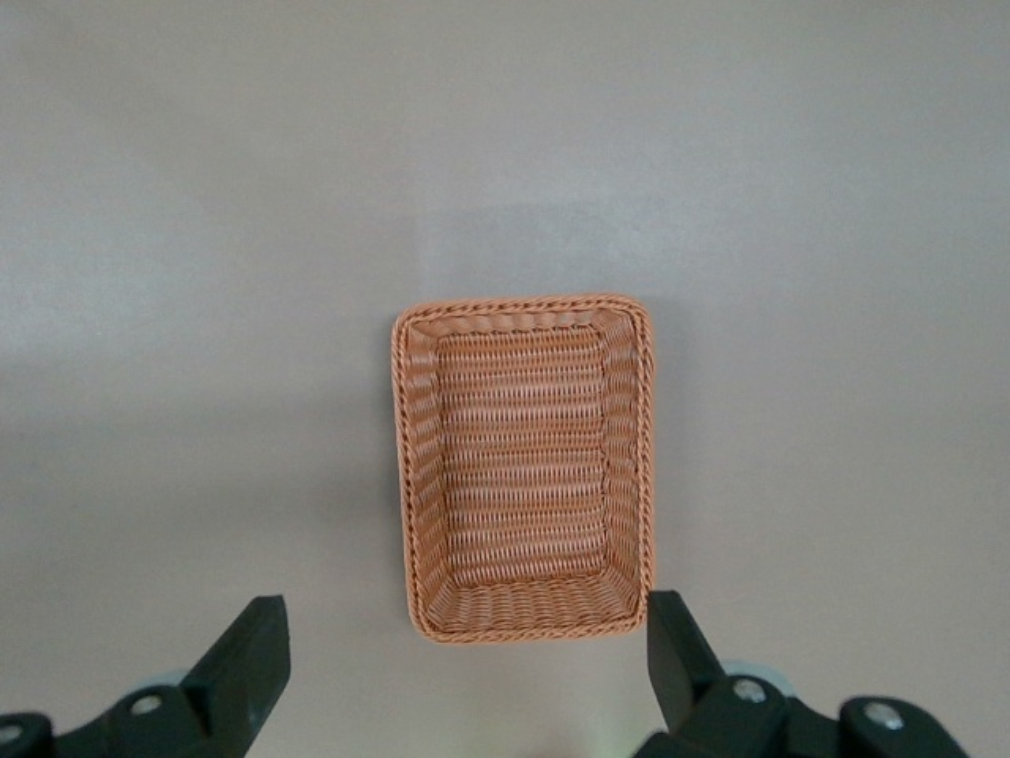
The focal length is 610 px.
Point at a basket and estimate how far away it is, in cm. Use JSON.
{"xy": [524, 395], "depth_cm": 63.7}
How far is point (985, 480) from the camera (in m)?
0.65
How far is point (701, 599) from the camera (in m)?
0.67
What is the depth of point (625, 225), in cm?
61.6
